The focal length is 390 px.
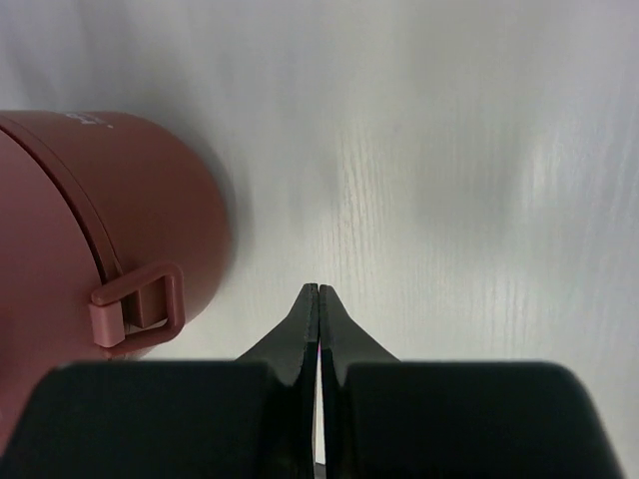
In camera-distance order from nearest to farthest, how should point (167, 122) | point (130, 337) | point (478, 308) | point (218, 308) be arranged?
1. point (130, 337)
2. point (478, 308)
3. point (167, 122)
4. point (218, 308)

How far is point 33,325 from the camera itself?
13.3 centimetres

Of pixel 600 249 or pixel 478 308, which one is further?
pixel 478 308

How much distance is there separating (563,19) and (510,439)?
7.04 inches

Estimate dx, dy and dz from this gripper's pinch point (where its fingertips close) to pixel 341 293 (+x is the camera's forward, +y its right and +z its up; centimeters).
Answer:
(8.0, 1.3, -1.0)

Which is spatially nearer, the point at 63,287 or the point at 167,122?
the point at 63,287

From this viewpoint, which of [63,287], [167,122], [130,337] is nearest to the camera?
[63,287]

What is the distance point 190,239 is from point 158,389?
0.174 metres

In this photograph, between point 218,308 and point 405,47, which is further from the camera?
point 218,308

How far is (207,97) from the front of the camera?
0.223m

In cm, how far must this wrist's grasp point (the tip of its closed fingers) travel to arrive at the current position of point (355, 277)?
7.6

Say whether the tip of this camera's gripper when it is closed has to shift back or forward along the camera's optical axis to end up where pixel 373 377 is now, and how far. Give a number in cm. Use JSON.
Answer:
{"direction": "back", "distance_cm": 11.6}

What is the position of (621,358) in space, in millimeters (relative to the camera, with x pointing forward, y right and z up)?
(182, 140, -54)

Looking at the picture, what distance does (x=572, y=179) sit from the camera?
0.168 metres

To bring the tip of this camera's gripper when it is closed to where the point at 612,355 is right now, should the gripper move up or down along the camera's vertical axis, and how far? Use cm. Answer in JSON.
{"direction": "down", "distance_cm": 3.4}

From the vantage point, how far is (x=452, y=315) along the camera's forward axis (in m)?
0.207

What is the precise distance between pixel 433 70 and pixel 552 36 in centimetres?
4.7

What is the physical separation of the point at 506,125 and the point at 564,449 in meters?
0.168

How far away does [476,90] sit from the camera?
0.561 ft

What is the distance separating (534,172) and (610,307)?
7.2 centimetres

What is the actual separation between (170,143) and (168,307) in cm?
9.0

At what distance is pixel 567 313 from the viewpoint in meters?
0.185

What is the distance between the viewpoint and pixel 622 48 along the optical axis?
0.148 m

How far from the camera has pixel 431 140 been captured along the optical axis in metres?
0.185

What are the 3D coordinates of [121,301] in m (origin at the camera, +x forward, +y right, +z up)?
(0.160, -0.084, -0.024)

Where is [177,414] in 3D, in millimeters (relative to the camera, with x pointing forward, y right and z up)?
(32, -12, -14)

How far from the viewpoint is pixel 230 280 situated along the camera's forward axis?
0.847 ft
